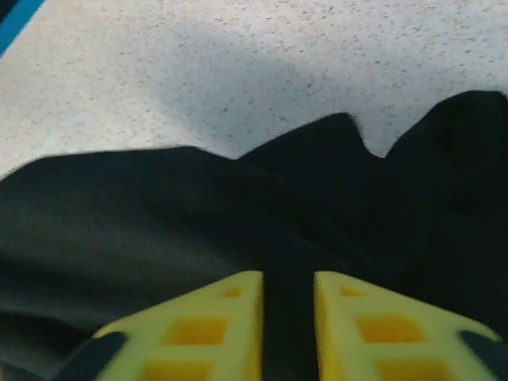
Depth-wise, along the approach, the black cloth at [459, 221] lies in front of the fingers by 4 in.
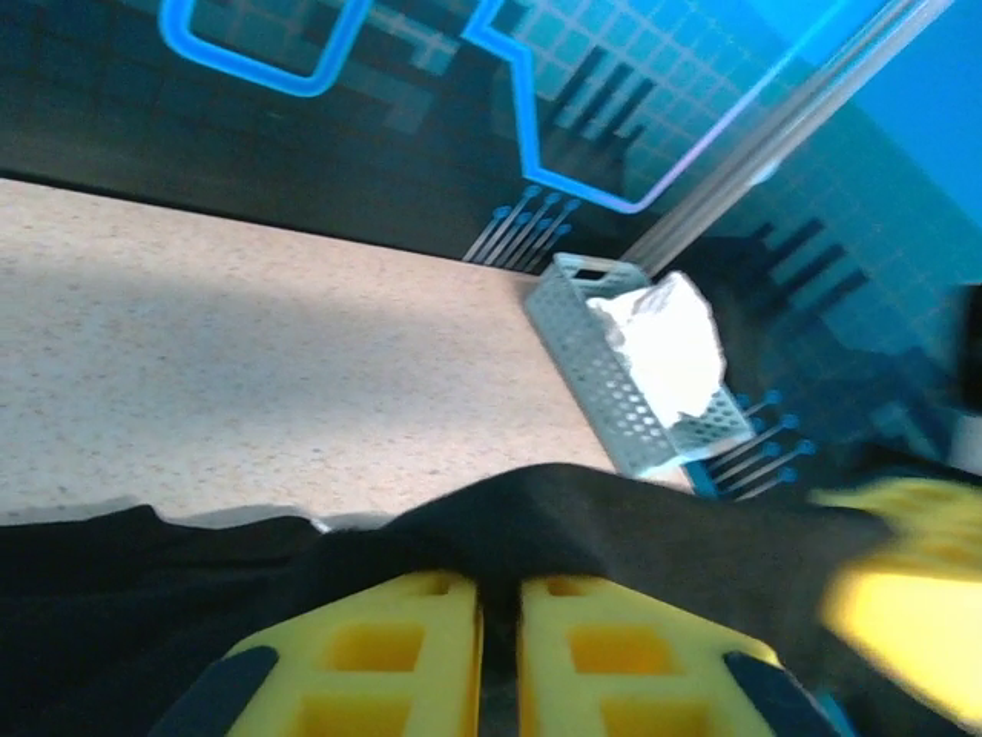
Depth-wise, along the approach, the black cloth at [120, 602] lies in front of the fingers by 6 in.
